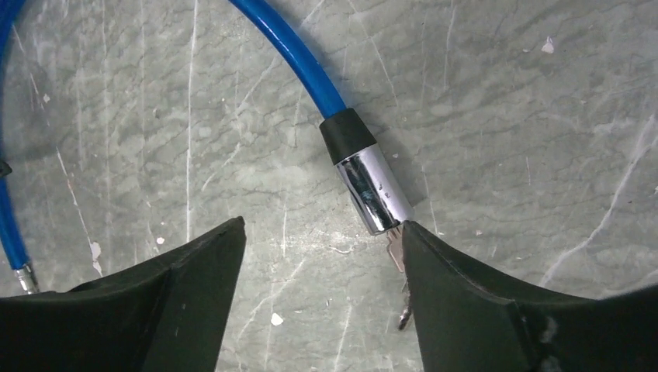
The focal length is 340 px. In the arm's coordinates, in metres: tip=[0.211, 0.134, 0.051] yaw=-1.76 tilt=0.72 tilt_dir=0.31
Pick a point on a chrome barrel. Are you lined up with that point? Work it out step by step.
Chrome barrel: at (372, 190)
Where the gripper would land if lowered vertically: (354, 200)
Error right in the picture ~ 0.017 m
Error up in the picture ~ 0.013 m
Picture right, in the arm's axes = (cos(yaw), sin(yaw)) = (cos(-1.76), sin(-1.76)) = (-0.188, -0.982)
Picture up, in the arm's axes = (-sin(yaw), cos(yaw)) = (0.982, -0.188)
Move = error right * picture right + error up * picture up = 0.017 * (-0.188, -0.982) + 0.013 * (0.982, -0.188) = (0.010, -0.019) m
New position = tip + move = (0.211, 0.134) + (0.010, -0.019) = (0.221, 0.115) m
Distance to move = sqrt(0.010**2 + (-0.019)**2) = 0.021 m
Lined up (within 0.02 m)? 0.021 >= 0.02, so no
